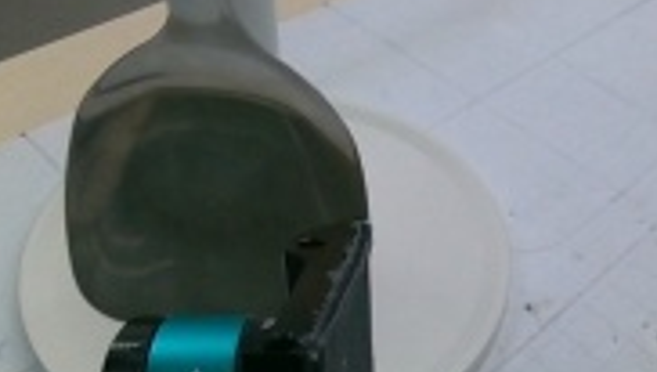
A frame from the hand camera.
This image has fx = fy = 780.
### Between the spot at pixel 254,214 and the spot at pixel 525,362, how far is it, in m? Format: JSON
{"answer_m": 0.138}

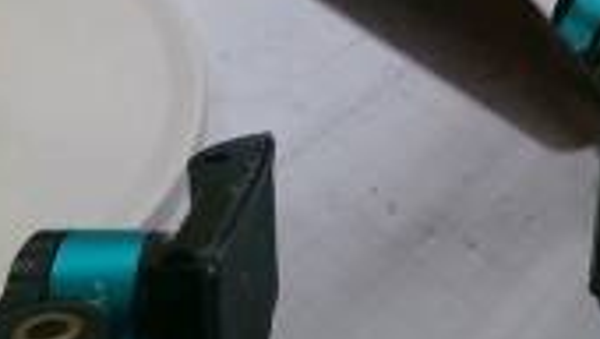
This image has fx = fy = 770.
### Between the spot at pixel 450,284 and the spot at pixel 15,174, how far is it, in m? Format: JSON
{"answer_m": 0.142}

